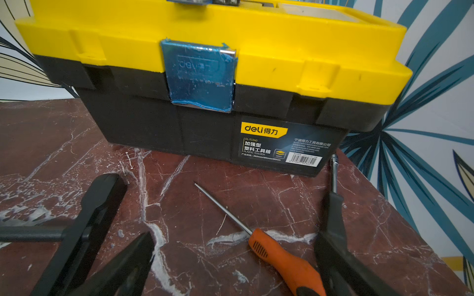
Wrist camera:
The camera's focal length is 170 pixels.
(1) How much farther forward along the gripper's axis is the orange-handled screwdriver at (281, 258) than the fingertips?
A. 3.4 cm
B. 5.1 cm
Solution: A
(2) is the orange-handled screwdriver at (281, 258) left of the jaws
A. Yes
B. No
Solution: B
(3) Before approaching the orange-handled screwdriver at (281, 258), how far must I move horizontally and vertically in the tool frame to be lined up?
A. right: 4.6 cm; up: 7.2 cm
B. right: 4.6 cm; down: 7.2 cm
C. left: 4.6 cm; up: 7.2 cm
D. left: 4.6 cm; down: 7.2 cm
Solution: B
